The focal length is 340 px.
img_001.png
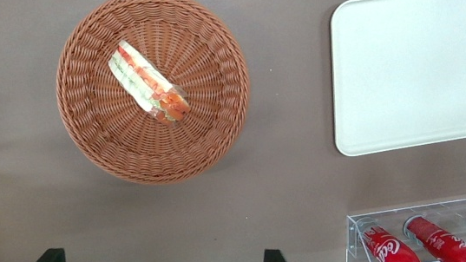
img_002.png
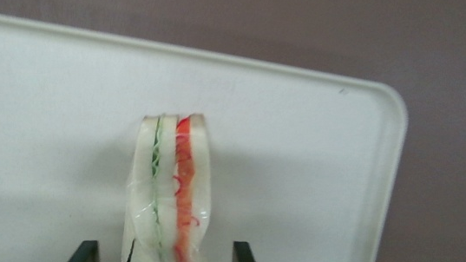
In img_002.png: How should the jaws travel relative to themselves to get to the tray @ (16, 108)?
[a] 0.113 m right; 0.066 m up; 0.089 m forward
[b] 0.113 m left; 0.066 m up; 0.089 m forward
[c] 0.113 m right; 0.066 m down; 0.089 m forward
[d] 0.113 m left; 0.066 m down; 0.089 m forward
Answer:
b
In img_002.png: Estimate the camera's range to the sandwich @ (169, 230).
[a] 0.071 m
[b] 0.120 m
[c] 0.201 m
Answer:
c
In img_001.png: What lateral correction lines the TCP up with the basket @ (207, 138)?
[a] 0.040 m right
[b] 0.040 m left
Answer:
a
